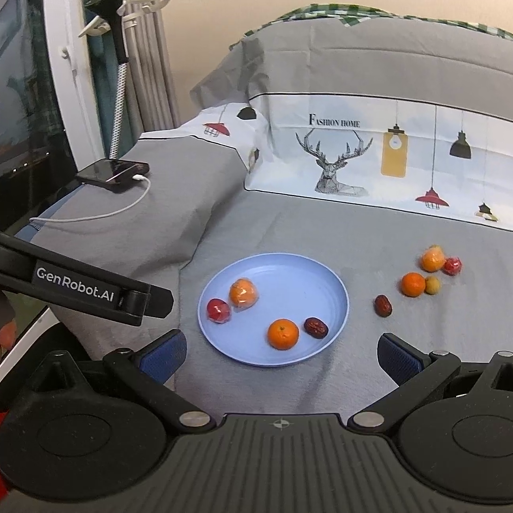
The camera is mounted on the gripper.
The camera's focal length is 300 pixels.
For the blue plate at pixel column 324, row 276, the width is 0.199 m.
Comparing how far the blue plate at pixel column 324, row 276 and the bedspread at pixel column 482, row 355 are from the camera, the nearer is the bedspread.
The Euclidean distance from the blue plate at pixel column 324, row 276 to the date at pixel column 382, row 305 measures 0.096 m.
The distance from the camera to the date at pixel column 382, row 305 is 0.382 m.
